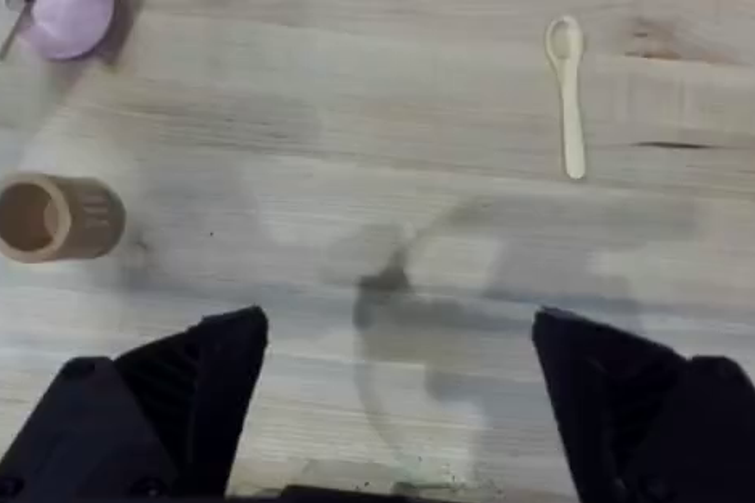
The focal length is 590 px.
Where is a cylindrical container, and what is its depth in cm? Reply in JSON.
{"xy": [57, 216], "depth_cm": 41.4}
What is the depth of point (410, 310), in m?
0.43
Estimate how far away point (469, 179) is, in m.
0.42
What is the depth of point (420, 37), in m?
0.41
